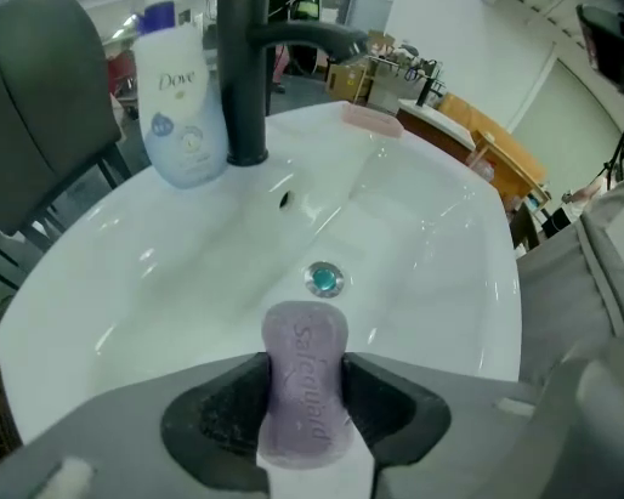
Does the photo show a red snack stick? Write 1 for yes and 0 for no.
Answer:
0
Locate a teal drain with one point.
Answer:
(324, 279)
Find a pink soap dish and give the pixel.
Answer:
(374, 119)
